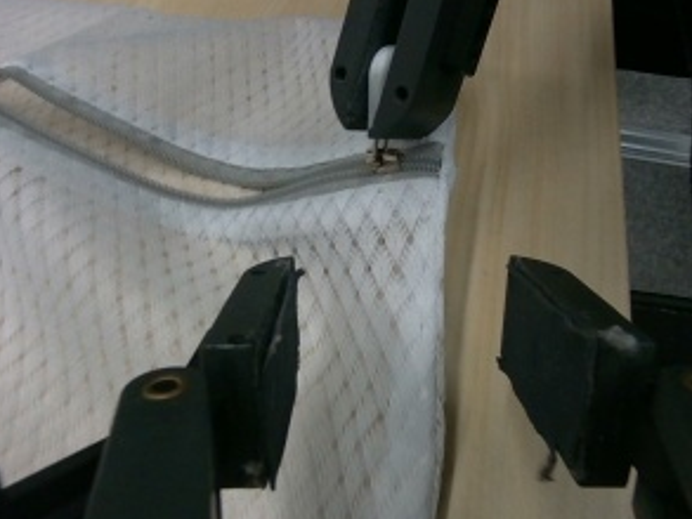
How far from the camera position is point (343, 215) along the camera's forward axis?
0.458 feet

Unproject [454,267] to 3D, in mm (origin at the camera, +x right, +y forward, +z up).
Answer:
(32, 150, -2)

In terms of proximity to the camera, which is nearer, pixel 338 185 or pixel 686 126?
pixel 338 185

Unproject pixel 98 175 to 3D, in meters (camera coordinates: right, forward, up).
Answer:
(-0.078, 0.164, 0.026)

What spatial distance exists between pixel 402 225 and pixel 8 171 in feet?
0.39

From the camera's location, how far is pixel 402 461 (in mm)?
117

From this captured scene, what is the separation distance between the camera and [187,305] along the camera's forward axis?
131 millimetres

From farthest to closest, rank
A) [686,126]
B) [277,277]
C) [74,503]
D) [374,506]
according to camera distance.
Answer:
[686,126] → [374,506] → [277,277] → [74,503]

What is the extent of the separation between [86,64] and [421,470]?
188mm

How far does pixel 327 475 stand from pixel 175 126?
0.420ft

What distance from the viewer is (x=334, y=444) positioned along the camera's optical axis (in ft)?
0.40

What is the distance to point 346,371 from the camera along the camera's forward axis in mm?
127

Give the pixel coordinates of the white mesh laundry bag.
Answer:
[38,331]

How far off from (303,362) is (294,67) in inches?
4.89

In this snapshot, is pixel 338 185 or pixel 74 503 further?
pixel 338 185

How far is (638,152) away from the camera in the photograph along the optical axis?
45.37 inches

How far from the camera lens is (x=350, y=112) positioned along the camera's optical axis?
0.12 metres

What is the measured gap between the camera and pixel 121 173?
168 millimetres
